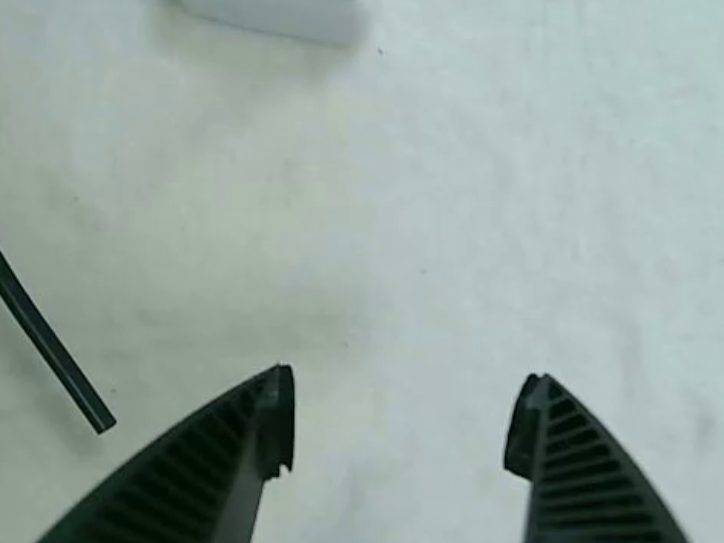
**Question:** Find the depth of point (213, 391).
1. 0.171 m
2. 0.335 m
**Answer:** 1

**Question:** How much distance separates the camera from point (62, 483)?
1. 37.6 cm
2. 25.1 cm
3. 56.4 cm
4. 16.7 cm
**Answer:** 4

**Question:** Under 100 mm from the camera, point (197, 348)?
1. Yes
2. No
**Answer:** 2

